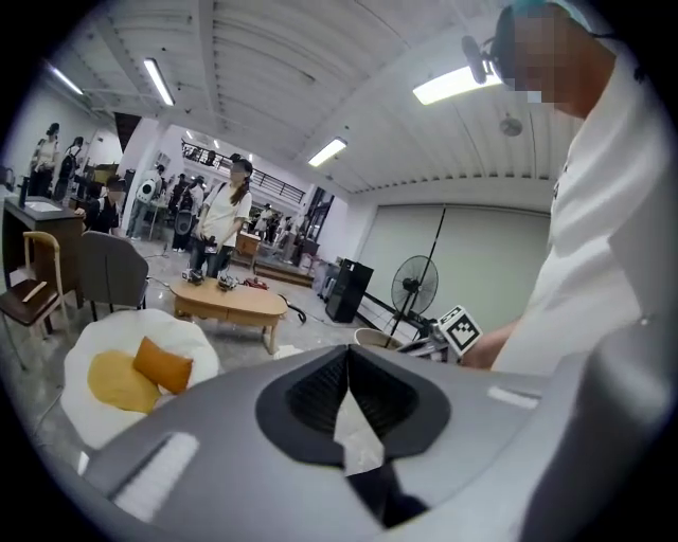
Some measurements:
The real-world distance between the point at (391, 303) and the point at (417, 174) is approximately 2.42 m.
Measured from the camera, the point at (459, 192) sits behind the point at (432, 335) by 1.73 m.
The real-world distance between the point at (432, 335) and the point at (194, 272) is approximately 1.56 m.
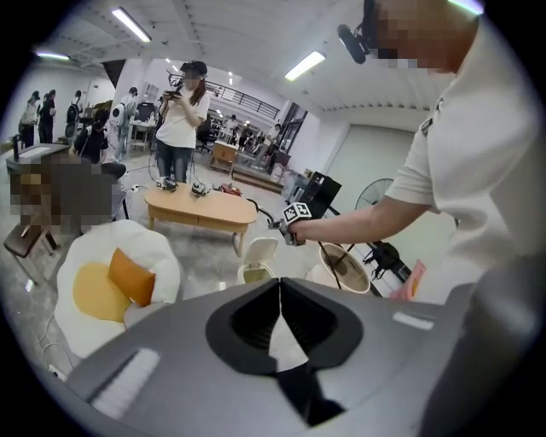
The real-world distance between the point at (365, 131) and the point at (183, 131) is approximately 3.36 m.
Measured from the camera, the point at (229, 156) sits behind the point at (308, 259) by 1.35 m.
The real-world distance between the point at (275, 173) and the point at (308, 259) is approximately 2.96 m.
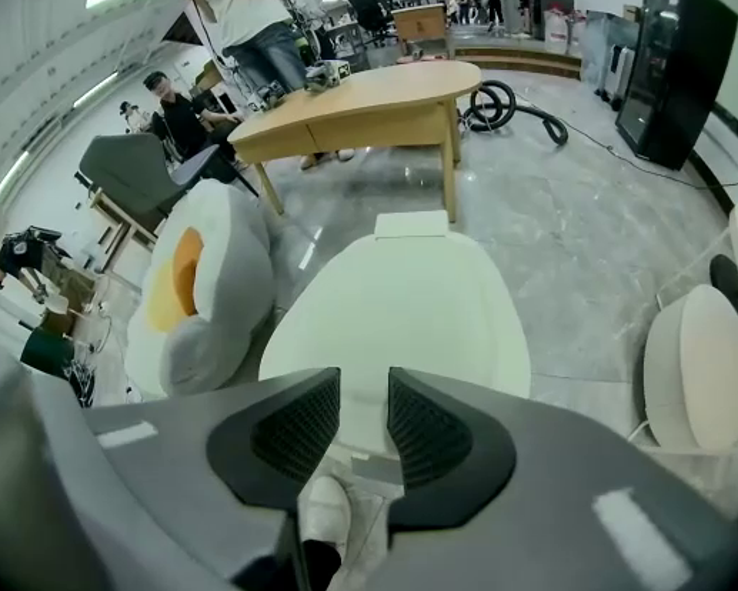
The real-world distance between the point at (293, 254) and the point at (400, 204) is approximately 0.50 m.
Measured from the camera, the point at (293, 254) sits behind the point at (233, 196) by 0.36 m.
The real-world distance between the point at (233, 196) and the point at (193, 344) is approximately 0.42 m.
